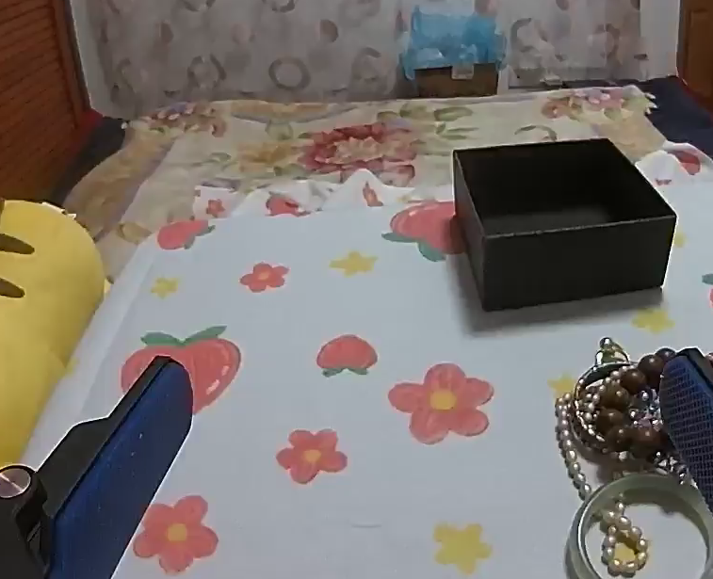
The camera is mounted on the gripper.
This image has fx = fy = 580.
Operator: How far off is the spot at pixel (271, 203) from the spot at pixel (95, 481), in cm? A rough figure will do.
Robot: 97cm.
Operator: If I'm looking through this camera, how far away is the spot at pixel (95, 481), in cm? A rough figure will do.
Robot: 8cm.
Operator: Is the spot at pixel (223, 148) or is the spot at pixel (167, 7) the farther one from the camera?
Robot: The spot at pixel (167, 7).
